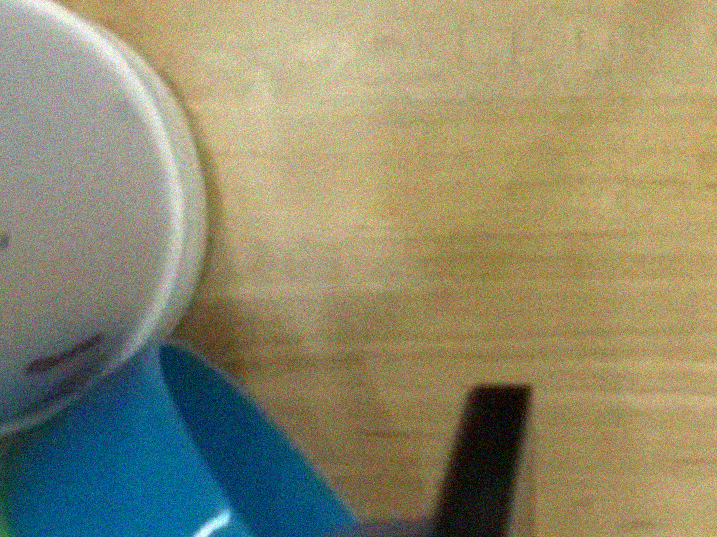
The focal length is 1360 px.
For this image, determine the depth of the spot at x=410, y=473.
It's roughly 27.2 cm from the lens.
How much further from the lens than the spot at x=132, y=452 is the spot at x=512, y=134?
It's 6.4 cm farther away.
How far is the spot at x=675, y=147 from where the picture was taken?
Somewhere near 26.4 cm.
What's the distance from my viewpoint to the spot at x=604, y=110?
About 26.3 cm from the camera.
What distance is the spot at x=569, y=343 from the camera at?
That's 26.8 cm.
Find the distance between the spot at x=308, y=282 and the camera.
Close to 26.9 cm.
